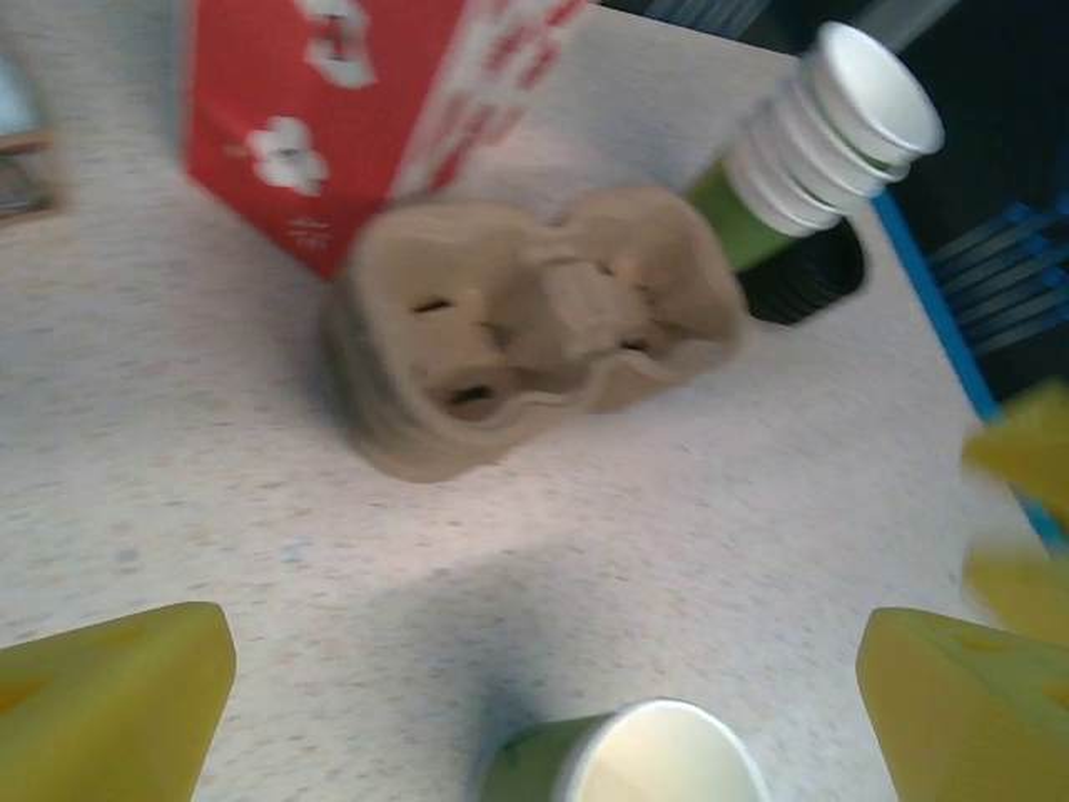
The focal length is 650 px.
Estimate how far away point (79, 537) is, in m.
0.260
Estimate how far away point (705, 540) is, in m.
0.412
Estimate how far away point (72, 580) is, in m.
0.254
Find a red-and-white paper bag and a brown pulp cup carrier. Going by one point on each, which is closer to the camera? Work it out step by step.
Red-and-white paper bag: pixel (336, 109), depth ≈ 27.1 cm
Brown pulp cup carrier: pixel (485, 324), depth ≈ 31.6 cm
Compare the depths: 27.1 < 31.6
Closer to the camera: red-and-white paper bag
